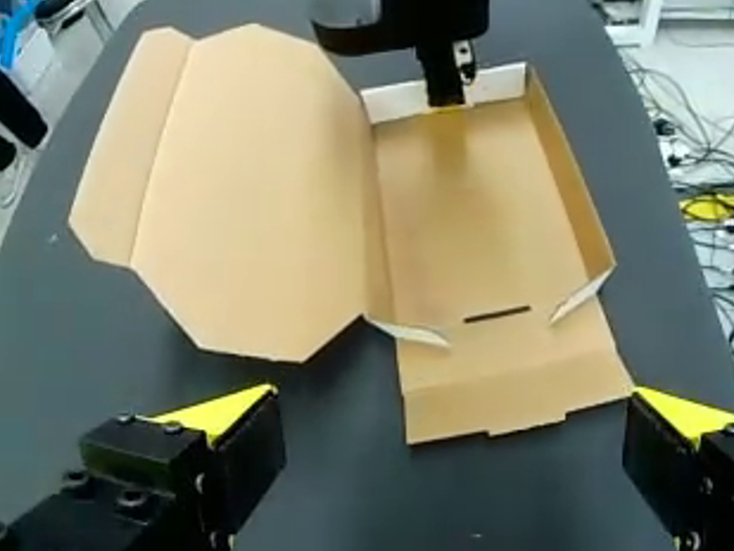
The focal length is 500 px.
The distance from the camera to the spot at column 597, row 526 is 24.1 cm.
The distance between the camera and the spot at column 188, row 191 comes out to 27.6 cm.
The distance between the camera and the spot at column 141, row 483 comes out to 7.4 cm.
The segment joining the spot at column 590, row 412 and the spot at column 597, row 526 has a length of 7.1 cm.
